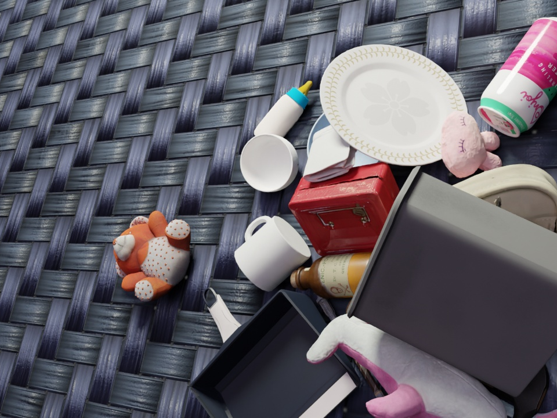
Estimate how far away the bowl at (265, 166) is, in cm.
96.6
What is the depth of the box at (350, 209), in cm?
81.8
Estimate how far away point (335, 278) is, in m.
0.800
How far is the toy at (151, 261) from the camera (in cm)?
102.0
